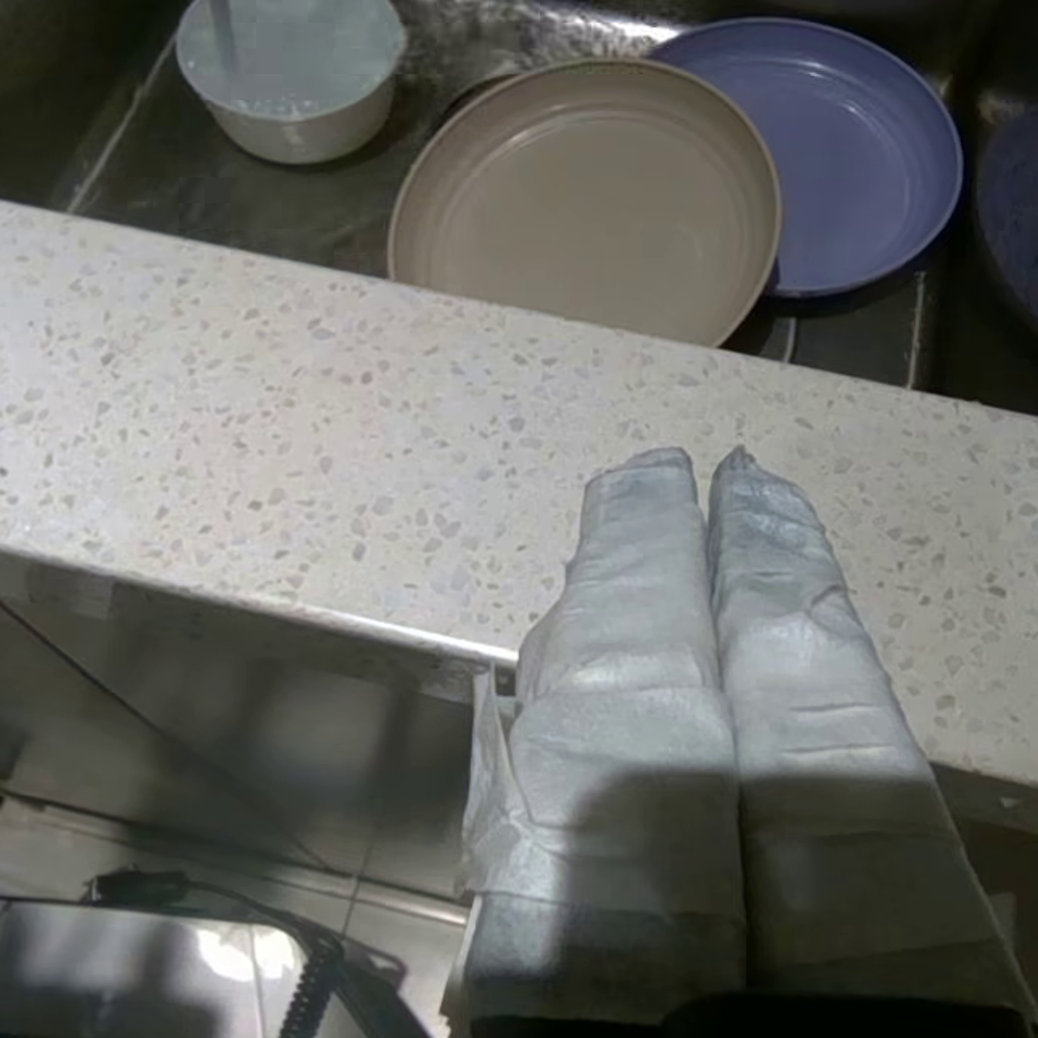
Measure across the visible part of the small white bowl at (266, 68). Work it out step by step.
True span ≈ 11.2 cm
Edges: (179, 68), (397, 68)
Span in the image = 397 - 179 = 218 px
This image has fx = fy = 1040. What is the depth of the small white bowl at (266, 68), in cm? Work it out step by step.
Depth = focal length × true span / span in the image = 1040 × 11.2 / 218 = 53.4 cm
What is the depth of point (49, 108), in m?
0.518
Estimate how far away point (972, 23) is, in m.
0.557
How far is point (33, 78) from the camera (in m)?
0.505
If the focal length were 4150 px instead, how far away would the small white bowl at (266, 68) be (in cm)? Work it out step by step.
Depth = focal length × true span / span in the image = 4150 × 11.2 / 218 = 213.2 cm
